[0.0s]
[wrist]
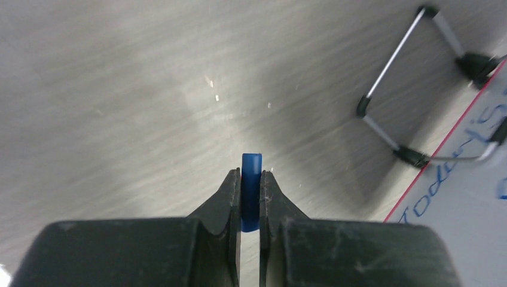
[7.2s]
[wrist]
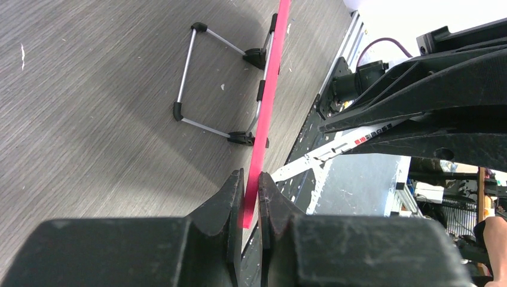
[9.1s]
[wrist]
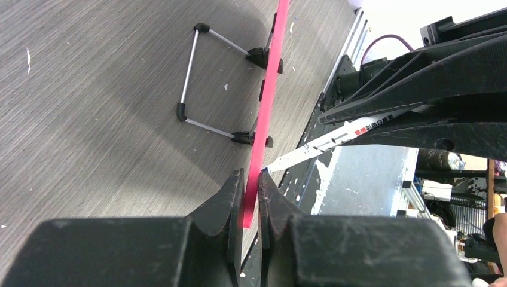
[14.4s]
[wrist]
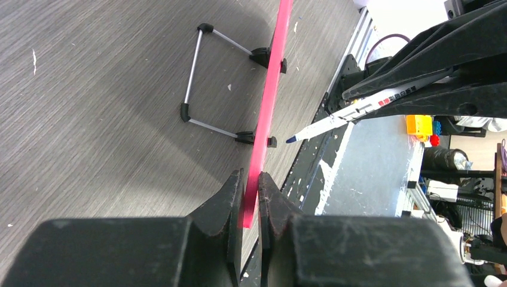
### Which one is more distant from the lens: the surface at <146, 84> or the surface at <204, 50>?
the surface at <204, 50>

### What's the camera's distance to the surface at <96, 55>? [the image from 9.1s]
29.5 cm

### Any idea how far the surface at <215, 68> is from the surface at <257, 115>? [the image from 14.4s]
10.7 cm

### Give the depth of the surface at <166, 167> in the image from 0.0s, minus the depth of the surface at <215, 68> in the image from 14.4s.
-14.1 cm

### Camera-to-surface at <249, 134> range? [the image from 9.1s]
42.5 cm

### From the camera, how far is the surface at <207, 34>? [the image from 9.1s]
39.8 cm

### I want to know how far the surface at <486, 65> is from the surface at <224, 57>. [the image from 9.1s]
35.7 cm

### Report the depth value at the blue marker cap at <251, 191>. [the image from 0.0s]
10.7 cm

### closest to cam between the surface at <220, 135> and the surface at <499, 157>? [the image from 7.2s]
the surface at <499, 157>

